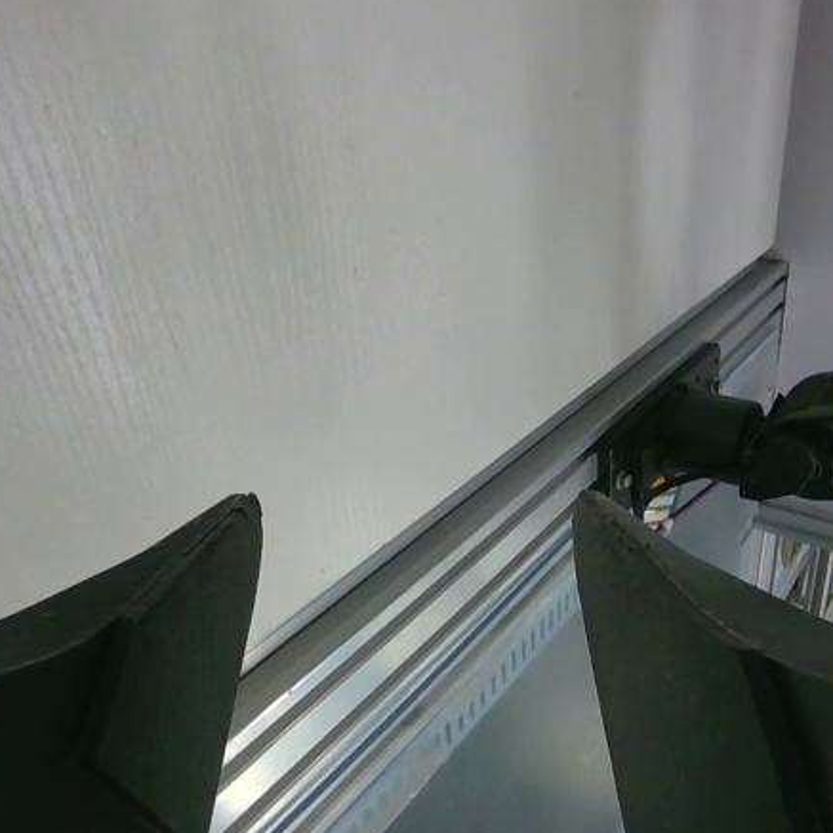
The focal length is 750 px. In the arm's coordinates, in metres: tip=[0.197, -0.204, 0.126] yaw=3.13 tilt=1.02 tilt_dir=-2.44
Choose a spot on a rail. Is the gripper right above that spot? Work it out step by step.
Rail: pixel (515, 494)
Going straight down, the gripper lands at: (117, 415)
Gap right in the picture ≈ 0.233 m
Gap up in the picture ≈ -0.099 m
Picture right, in the arm's axes = (cos(yaw), sin(yaw)) = (cos(3.13), sin(3.13)) = (-1.000, 0.012)
Picture up, in the arm's axes = (-sin(yaw), cos(yaw)) = (-0.012, -1.000)
Move = gap right * picture right + gap up * picture up = 0.233 * (-1.000, 0.012) + (-0.099) * (-0.012, -1.000) = (-0.232, 0.102) m
Target = tip + move = (0.197, -0.204) + (-0.232, 0.102) = (-0.035, -0.102) m
Distance to move = sqrt((-0.232)^2 + 0.102^2) = 0.253 m
Lined up (within 0.02 m)? 0.253 >= 0.02, so no
